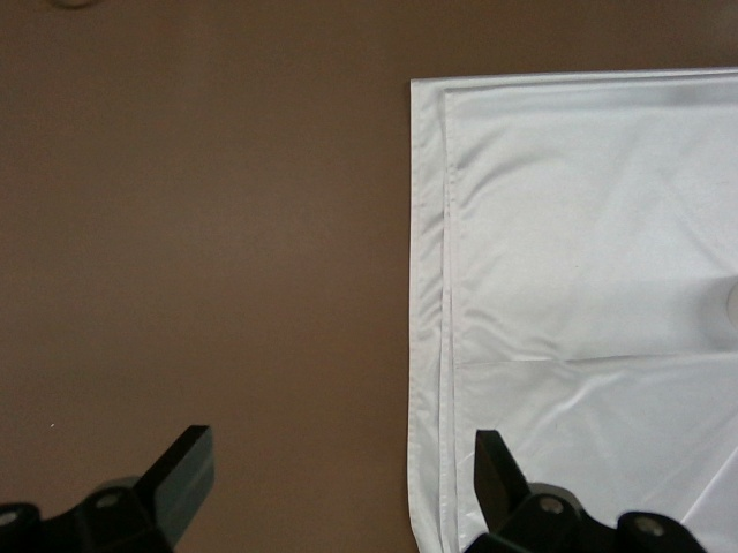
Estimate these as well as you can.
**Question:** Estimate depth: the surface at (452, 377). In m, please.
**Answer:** Approximately 0.592 meters.

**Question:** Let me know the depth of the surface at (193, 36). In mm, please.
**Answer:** Looks like 594 millimeters.

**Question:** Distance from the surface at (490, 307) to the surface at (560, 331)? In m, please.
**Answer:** Roughly 0.096 meters.

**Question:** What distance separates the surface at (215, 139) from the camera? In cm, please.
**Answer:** About 60.0 centimeters from the camera.

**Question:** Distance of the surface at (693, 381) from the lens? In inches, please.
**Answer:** I'd say 22.5 inches.

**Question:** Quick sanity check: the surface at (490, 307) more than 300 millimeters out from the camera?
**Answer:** Yep.

